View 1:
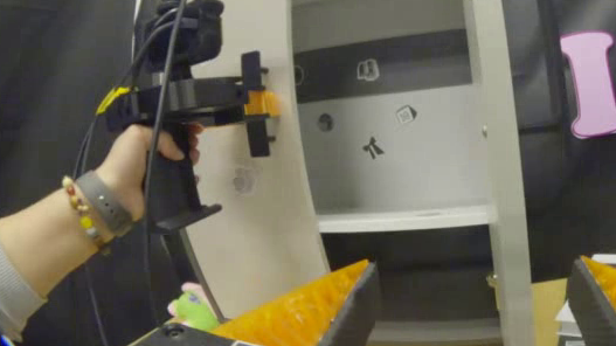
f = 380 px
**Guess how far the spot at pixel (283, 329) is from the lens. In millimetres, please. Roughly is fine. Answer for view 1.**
Approximately 114 mm.

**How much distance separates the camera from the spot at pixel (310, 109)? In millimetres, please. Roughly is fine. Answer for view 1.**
Approximately 798 mm.

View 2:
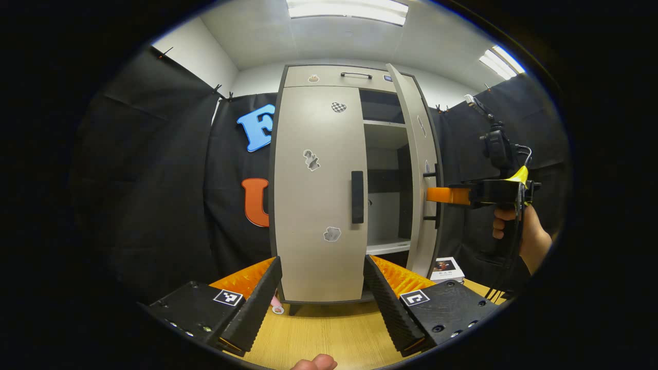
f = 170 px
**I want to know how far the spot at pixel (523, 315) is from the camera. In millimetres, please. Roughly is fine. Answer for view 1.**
Approximately 174 mm.

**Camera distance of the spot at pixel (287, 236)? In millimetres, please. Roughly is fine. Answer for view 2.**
Approximately 399 mm.

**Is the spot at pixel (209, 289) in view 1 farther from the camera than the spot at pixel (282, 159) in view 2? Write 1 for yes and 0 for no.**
1

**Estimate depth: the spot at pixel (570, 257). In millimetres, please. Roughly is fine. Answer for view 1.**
Approximately 795 mm.

